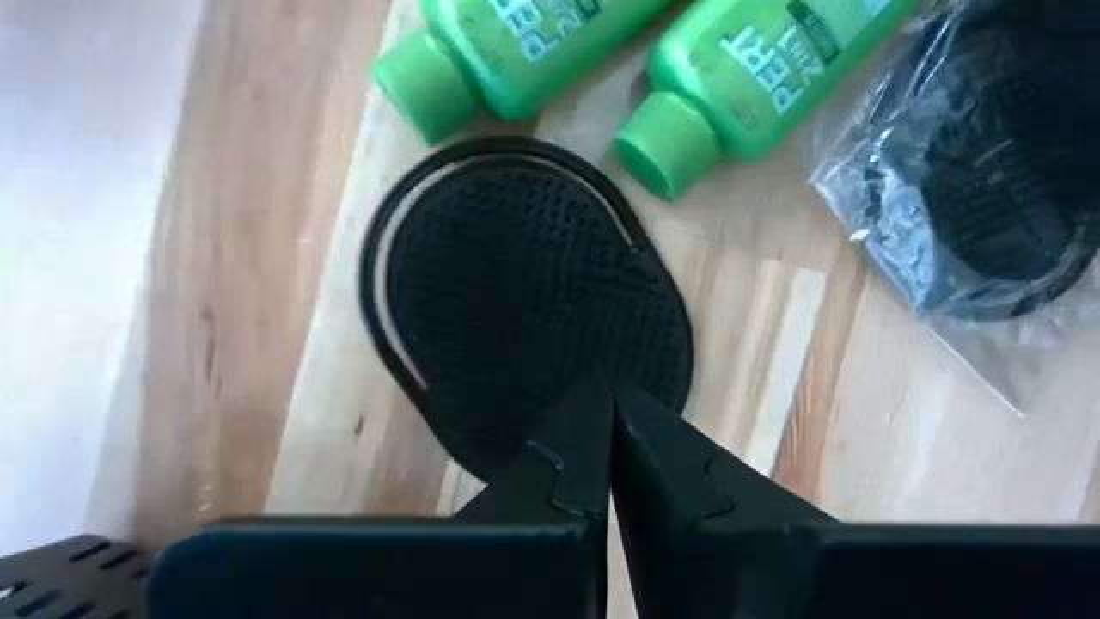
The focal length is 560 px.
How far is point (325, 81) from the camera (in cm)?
14.5
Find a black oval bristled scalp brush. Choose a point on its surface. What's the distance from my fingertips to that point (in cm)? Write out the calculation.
Where the fingertips would meet: at (605, 411), depth ~ 11.0 cm
Black oval bristled scalp brush: at (521, 300), depth ~ 15.1 cm
Forward = object depth - fingertip depth = 15.1 - 11.0 = 4.1 cm
Right of the fingertips ~ -1.9 cm
Down from the fingertips ~ -2.3 cm
Distance = sqrt(forward**2 + right**2 + down**2) = sqrt(4.1**2 + (-1.9)**2 + (-2.3)**2) = 5.1 cm
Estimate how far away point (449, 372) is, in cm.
15.1
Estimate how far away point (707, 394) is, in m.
0.159
